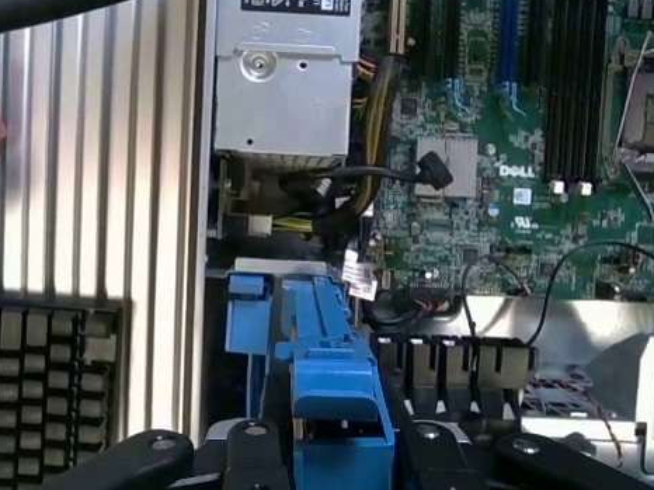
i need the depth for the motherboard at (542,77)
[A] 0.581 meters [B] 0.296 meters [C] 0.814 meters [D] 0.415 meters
D
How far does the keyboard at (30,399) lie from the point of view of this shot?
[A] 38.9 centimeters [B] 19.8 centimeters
A
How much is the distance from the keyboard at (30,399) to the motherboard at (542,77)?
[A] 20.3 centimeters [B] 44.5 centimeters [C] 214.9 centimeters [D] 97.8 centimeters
B
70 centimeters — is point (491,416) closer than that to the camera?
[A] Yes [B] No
A
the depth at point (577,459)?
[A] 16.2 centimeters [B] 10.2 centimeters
B
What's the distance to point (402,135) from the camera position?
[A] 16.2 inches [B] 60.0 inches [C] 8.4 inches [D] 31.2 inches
A
